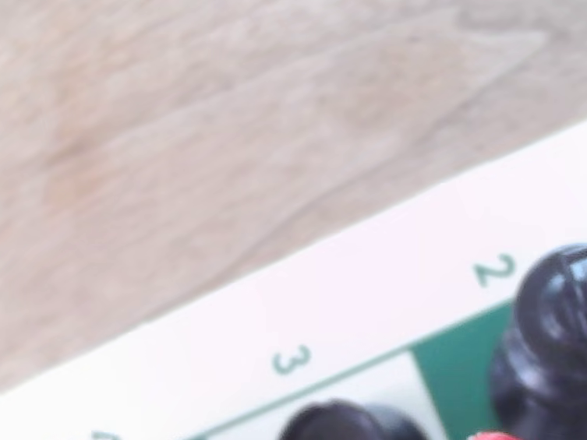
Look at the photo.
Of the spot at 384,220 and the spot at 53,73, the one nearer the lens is the spot at 384,220.
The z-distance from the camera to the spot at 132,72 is 19 cm.
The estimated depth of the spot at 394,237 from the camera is 17 cm.
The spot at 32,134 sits 19 cm from the camera.
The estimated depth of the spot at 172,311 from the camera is 17 cm.
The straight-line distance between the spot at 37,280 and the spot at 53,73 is 5 cm.
